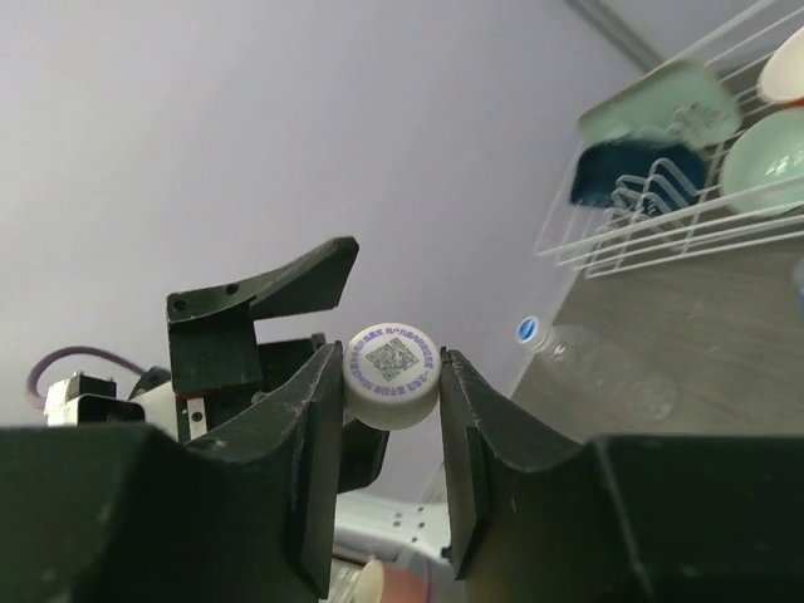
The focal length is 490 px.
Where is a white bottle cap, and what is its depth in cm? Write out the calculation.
Pixel: (392, 363)
Endpoints: (391, 323), (391, 430)
Apparent size = 430 − 323 = 107 px
True size ≈ 3.2 cm
Distance = focal length × true size ÷ apparent size = 490 × 3.2 ÷ 107 = 14.7 cm
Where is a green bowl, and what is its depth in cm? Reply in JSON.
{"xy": [766, 156], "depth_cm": 51.7}
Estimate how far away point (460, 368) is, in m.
0.127
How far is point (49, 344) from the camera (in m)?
0.681
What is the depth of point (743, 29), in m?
0.630
